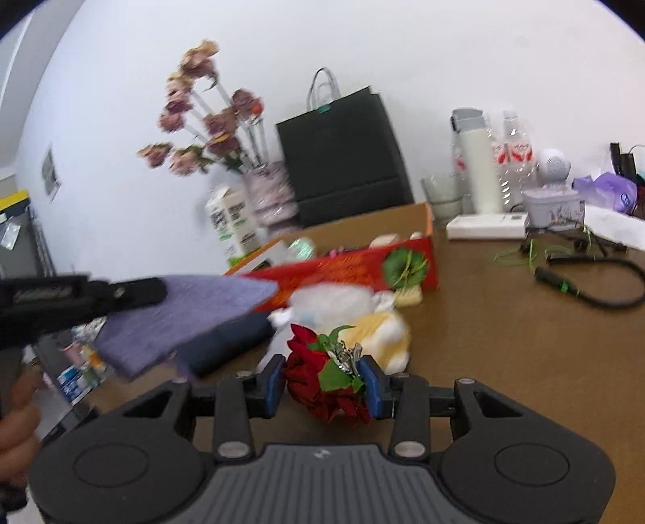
the surface at (296,303) observed depth = 364 millimeters
the surface at (155,175) vs the surface at (403,216) depth delta = 395 millimeters
sensor-to-surface at (385,144) distance = 543 millimeters
